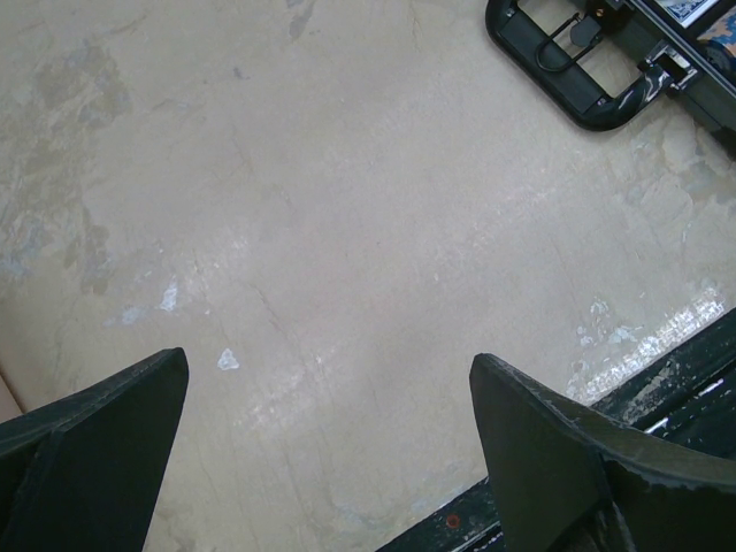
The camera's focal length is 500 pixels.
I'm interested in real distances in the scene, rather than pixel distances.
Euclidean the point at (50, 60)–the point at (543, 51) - 16.3 in
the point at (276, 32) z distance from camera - 16.0 in
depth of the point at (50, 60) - 16.7 in
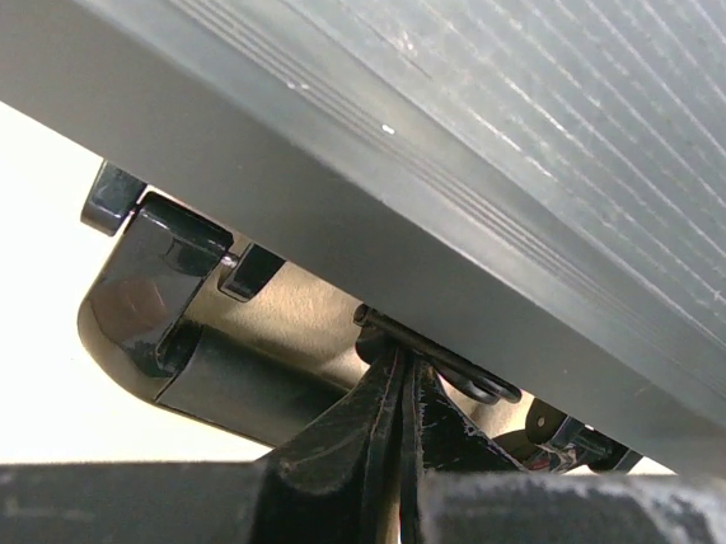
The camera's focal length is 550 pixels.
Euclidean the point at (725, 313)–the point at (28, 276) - 5.8 in
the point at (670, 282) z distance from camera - 2.6 in
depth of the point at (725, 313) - 2.7 in
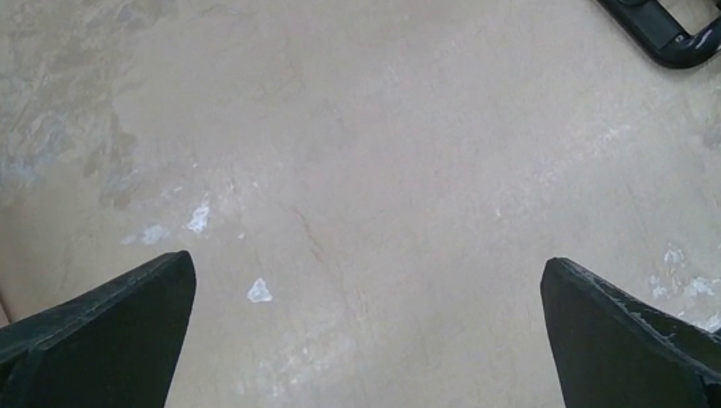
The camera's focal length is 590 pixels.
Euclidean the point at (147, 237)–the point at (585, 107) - 12.9 in
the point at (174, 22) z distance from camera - 18.1 in
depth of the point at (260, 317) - 16.4 in
